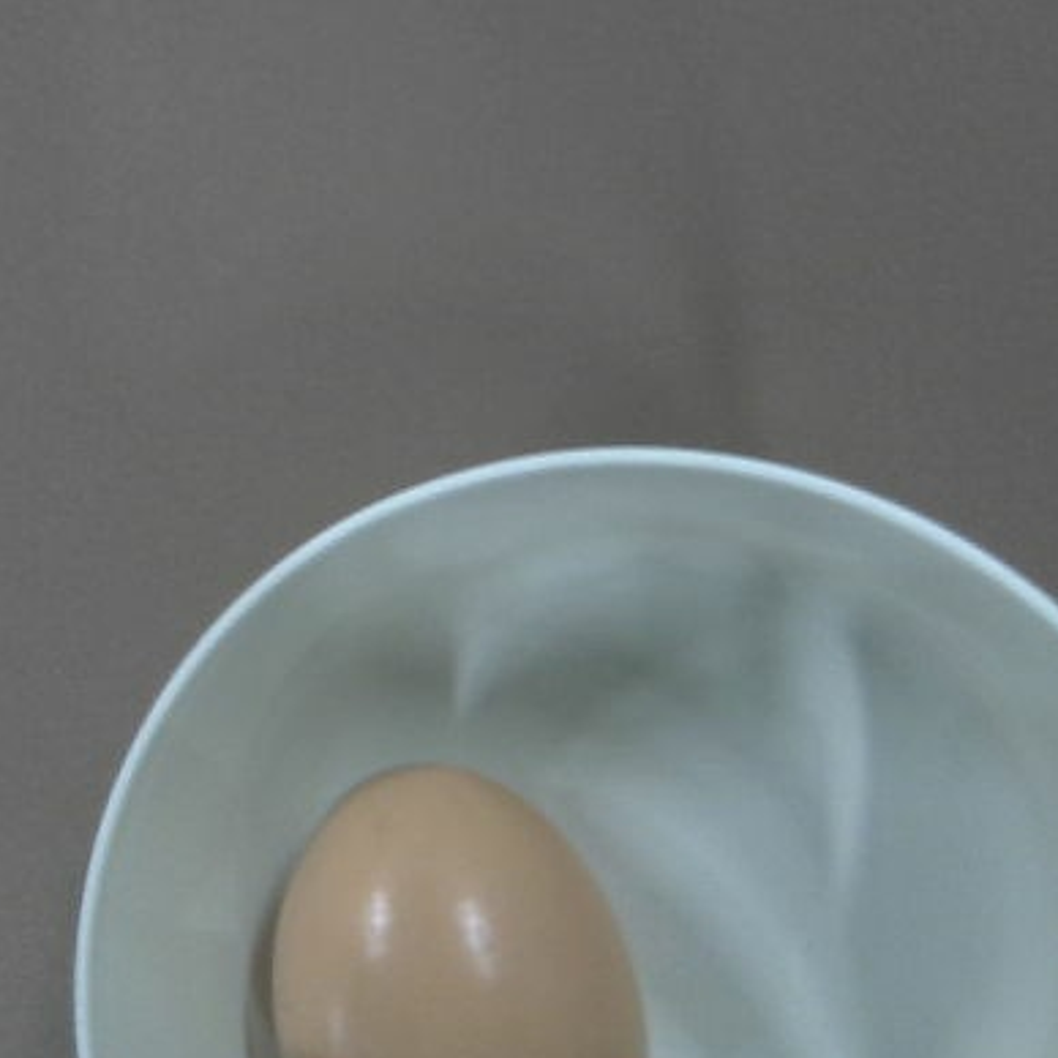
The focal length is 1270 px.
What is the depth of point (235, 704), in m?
0.160
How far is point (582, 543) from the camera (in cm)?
15.9
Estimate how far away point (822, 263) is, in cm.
17.3
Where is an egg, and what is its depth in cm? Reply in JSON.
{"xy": [459, 939], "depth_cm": 14.8}
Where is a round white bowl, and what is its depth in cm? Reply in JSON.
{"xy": [699, 467], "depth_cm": 15.5}
